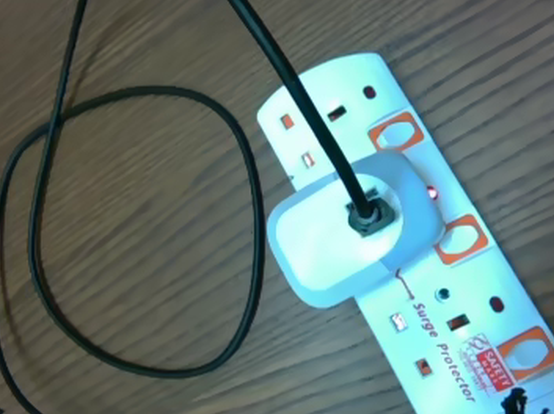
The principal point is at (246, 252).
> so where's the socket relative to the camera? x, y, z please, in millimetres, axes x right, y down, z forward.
(88, 41, 219)
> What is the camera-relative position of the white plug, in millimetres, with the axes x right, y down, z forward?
(37, -4, 205)
